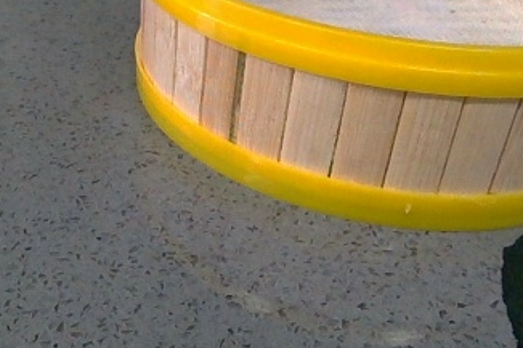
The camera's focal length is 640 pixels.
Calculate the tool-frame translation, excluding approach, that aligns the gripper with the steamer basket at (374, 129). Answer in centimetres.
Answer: 5.5 right, 3.1 down
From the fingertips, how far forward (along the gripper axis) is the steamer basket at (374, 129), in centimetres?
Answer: 9.8
